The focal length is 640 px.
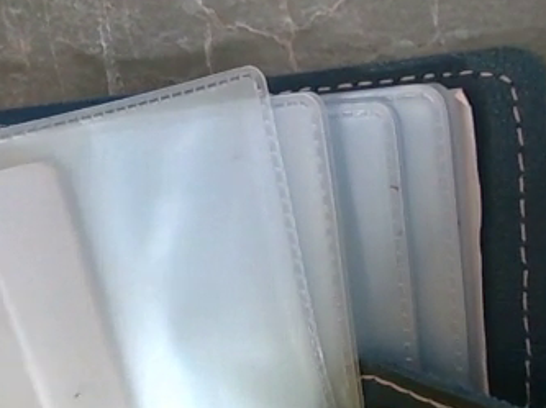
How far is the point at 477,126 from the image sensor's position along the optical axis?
0.079m

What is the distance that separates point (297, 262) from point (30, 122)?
5.5 centimetres

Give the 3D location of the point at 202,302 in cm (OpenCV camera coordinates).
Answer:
(-1.1, 1.5, 9.8)

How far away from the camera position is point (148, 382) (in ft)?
0.352

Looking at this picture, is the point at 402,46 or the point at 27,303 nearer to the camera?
the point at 402,46

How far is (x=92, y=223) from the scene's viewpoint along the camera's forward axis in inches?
4.20

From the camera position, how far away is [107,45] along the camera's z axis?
111mm

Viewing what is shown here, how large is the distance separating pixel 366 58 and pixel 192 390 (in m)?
0.058

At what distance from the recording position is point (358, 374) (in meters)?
0.087

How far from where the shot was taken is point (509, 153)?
0.254 ft

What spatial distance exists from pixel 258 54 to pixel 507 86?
38 mm

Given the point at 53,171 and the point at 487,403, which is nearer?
the point at 487,403

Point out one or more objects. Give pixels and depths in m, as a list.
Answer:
- open navy-blue folding card holder [517,208]: 0.078 m

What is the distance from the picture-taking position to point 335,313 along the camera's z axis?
0.087 meters

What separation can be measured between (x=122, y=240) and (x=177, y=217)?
12 millimetres

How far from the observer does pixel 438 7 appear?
82 mm

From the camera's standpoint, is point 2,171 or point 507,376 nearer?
point 507,376

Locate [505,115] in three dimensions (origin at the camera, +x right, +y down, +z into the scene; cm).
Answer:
(2.9, -1.1, 7.7)
